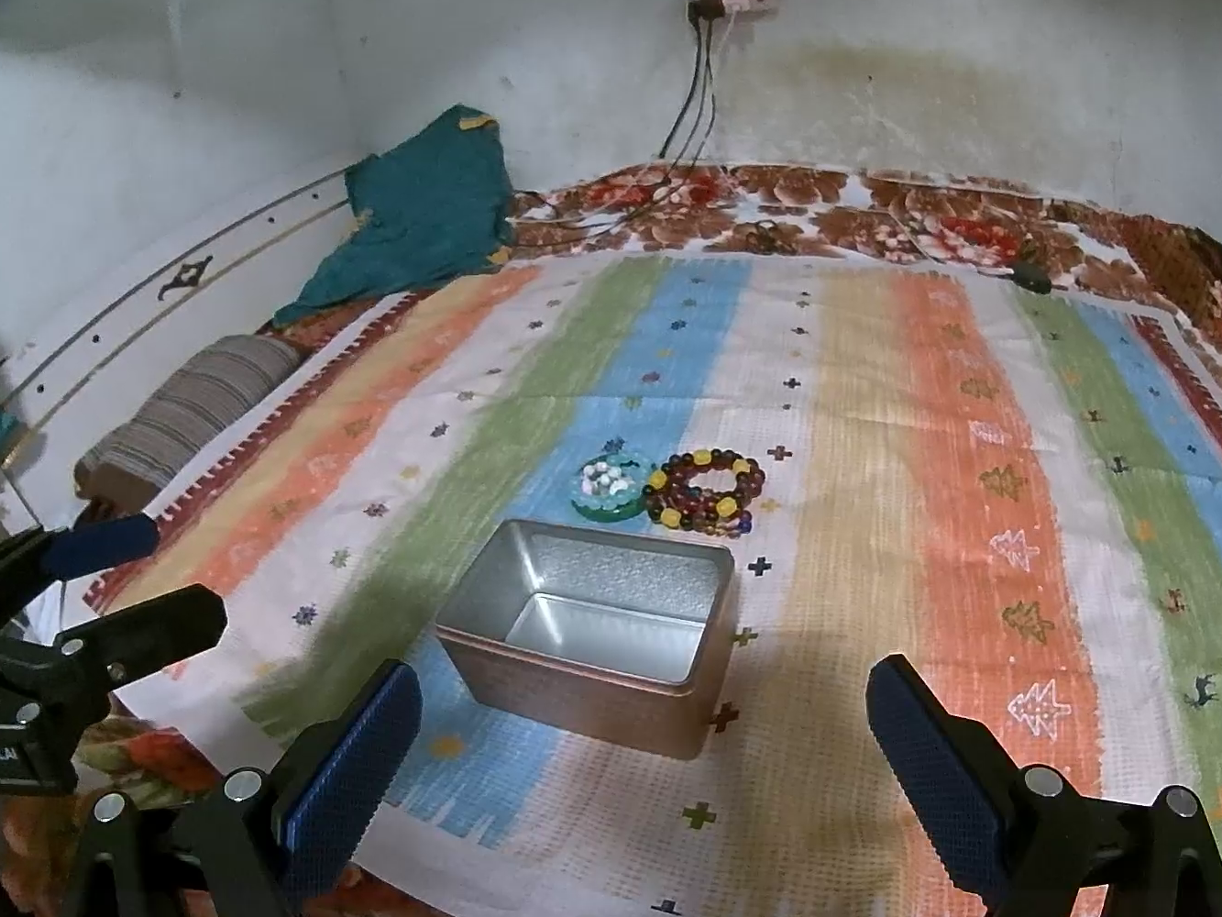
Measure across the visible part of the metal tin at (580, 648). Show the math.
Real size: about 11.4 cm
Opposite edges: (562, 727), (608, 531)
Size in the image = sqrt((608 - 562)^2 + (727 - 531)^2) = 201 px
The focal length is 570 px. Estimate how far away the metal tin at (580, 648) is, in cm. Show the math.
Distance = focal length * real size / size in the image = 570 * 11.4 / 201 = 32.3 cm
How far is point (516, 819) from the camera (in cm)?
24.3
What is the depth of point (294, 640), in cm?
35.8
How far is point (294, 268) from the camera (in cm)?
98.4
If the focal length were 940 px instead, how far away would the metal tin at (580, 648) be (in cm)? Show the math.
Distance = focal length * real size / size in the image = 940 * 11.4 / 201 = 53.3 cm
